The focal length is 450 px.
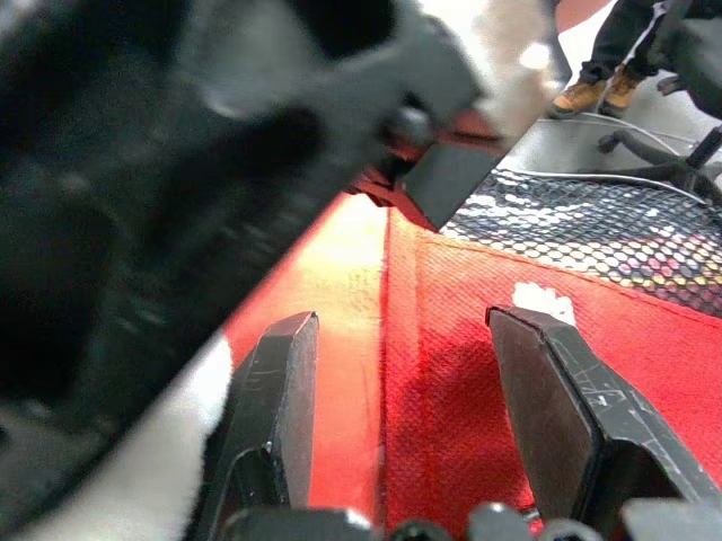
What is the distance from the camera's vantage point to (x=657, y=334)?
12.0 cm

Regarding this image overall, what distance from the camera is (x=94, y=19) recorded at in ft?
0.120

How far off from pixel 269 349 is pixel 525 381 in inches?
1.95

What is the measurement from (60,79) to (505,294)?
10.8cm

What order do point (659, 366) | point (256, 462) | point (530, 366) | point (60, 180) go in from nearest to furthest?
point (60, 180) < point (256, 462) < point (530, 366) < point (659, 366)

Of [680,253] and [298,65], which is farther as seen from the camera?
[680,253]

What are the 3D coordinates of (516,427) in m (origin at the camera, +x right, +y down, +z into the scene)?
(0.032, 0.032, 0.092)

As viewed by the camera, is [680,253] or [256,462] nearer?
[256,462]

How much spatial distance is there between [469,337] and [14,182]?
0.324ft

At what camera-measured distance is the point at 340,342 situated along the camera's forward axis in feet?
0.360

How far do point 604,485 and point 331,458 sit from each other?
54 mm

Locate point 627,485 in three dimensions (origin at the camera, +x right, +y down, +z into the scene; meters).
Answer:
(0.037, 0.029, 0.060)

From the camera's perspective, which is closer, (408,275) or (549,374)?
(549,374)

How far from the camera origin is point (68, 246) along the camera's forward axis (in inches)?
1.54

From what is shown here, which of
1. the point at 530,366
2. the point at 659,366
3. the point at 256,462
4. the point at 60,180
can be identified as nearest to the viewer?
the point at 60,180

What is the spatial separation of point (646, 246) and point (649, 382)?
0.050 m

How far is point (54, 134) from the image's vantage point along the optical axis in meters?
0.038

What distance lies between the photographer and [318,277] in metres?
0.119

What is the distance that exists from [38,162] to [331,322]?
80 mm

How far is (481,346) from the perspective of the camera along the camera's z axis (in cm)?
11.3

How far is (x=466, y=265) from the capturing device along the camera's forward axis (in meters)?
0.125

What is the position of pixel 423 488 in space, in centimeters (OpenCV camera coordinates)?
(1.3, 4.6, 9.3)

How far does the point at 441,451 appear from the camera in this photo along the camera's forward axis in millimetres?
98
